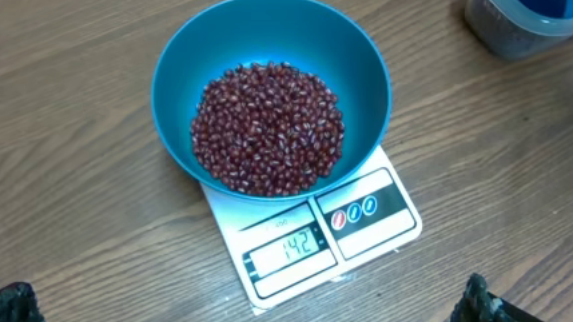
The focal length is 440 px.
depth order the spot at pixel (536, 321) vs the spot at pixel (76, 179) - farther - The spot at pixel (76, 179)
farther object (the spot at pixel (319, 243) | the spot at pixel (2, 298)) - The spot at pixel (319, 243)
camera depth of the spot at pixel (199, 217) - 36.7 cm
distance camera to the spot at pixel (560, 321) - 35.4 cm
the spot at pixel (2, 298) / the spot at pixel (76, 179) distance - 32.4 cm
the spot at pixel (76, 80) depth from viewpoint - 41.3 cm
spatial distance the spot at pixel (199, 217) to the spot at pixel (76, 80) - 19.0 cm
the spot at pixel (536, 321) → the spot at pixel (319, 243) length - 27.1 cm
